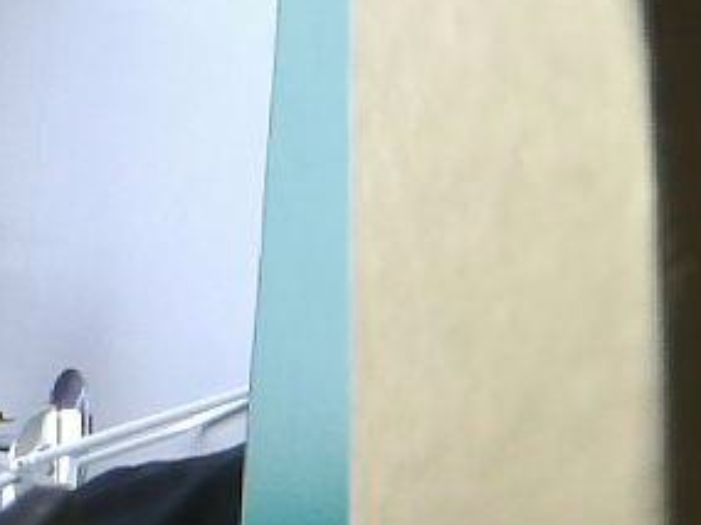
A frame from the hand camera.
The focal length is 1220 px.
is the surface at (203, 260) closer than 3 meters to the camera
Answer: yes
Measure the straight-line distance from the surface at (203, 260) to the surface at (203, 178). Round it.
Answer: approximately 0.2 meters
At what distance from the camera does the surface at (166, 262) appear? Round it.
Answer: approximately 2.8 meters
